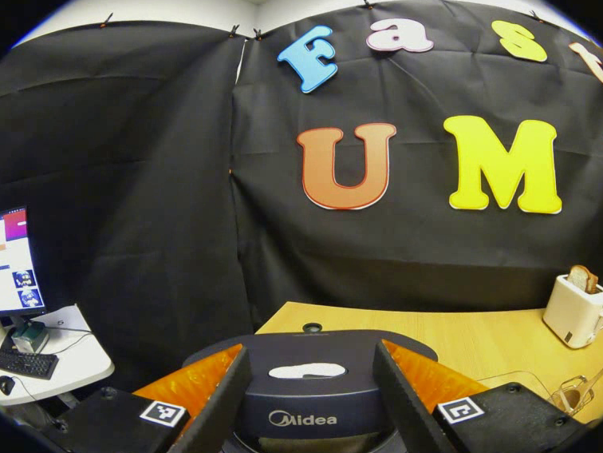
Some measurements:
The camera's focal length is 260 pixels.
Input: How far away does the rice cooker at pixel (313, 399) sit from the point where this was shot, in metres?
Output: 0.101 m
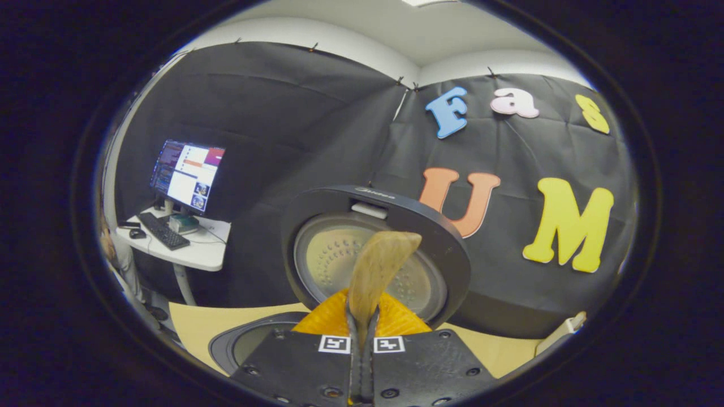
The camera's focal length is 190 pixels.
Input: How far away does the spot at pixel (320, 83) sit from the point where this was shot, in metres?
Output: 0.847 m
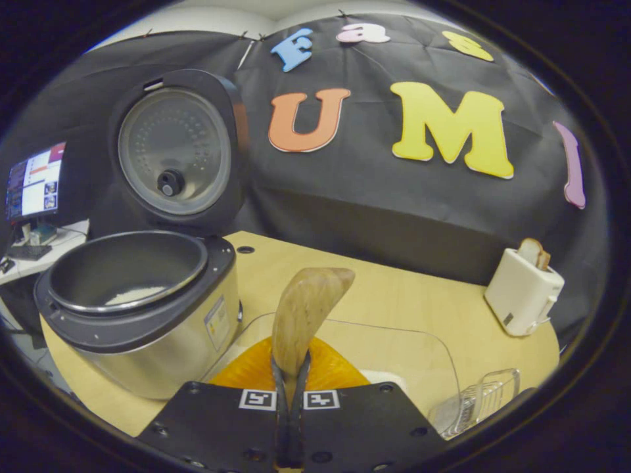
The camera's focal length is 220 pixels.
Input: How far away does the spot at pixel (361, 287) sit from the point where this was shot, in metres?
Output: 0.488 m
